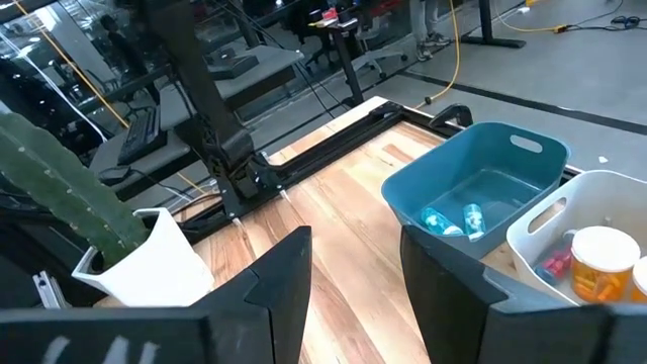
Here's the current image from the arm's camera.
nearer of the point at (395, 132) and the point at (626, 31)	The point at (395, 132).
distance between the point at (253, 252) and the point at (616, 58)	2.74 metres.
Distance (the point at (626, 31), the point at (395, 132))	2.76 metres.
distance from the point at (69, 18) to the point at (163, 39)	3.34 metres.
